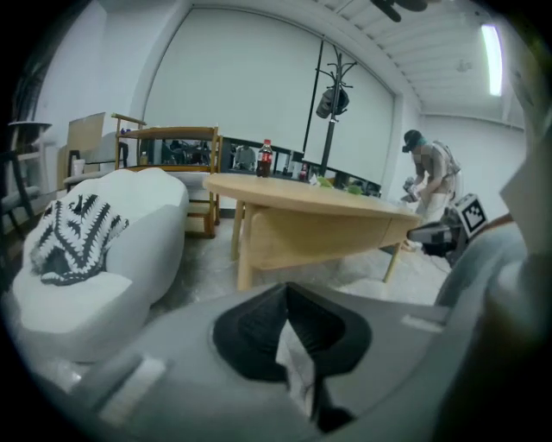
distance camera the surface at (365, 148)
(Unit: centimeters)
162.0 cm.
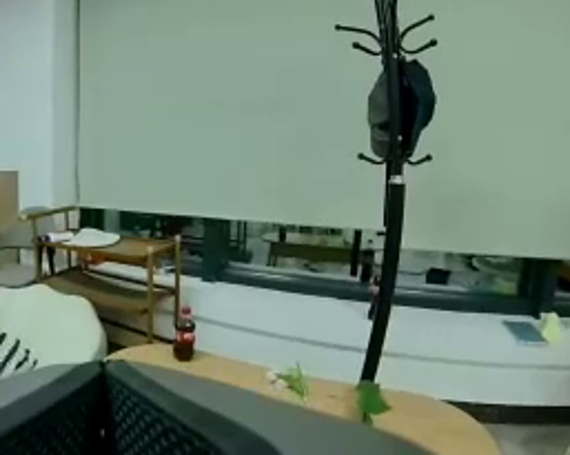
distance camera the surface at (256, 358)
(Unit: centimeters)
157.4 cm.
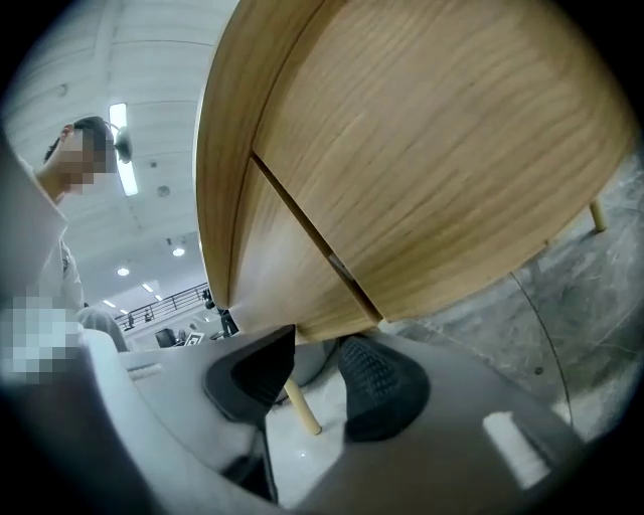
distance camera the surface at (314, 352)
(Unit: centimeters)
60.2 cm.
